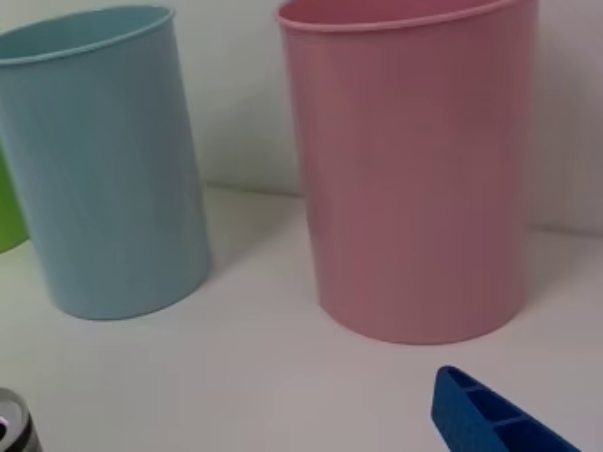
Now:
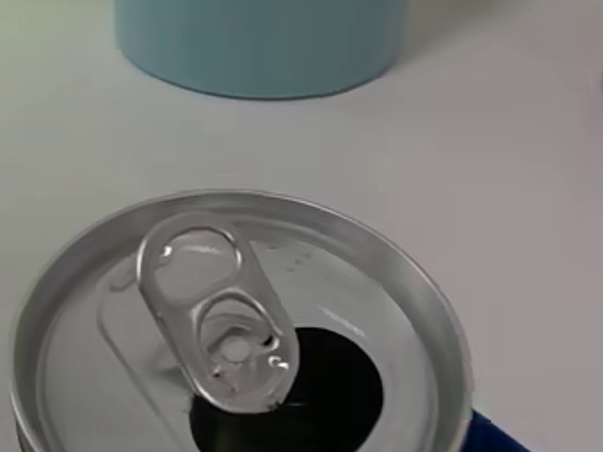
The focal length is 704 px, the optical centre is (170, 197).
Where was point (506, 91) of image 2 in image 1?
[262, 293]
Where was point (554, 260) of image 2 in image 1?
[241, 392]
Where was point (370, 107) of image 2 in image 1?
[181, 315]
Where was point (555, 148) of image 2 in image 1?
[273, 327]
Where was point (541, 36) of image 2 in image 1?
[302, 250]
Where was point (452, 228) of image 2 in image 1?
[197, 382]
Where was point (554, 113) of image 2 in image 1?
[284, 304]
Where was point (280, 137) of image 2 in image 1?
[125, 341]
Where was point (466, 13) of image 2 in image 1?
[264, 240]
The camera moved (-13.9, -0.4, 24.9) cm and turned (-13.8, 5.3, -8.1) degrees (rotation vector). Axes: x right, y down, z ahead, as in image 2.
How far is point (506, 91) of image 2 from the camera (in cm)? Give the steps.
Same point in image 1: (262, 293)
Lens distortion: small
With the camera's turn undone = (262, 293) rotated by (13.8, -5.3, 8.1) degrees = (194, 130)
Parallax in x = 194 - 506 = -312 px
Pixels from centre = 194 - 170 = 24 px
Depth = (focal length · move right - pixels from centre · move ahead) / parallax = (704 · (-13.9) - 24 · 24.9) / (-312) = (-9785.6 - 597.6) / (-312) = -10383.2 / (-312) = 33.3 cm
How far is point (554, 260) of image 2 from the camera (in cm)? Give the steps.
Same point in image 1: (241, 392)
Lens distortion: small
With the camera's turn undone = (241, 392) rotated by (13.8, -5.3, 8.1) degrees = (159, 221)
Parallax in x = 159 - 554 = -395 px
Pixels from centre = 159 - 170 = -11 px
Depth = (focal length · move right - pixels from centre · move ahead) / parallax = (704 · (-13.9) - (-11) · 24.9) / (-395) = (-9785.6 - (-273.9)) / (-395) = -9511.7 / (-395) = 24.1 cm
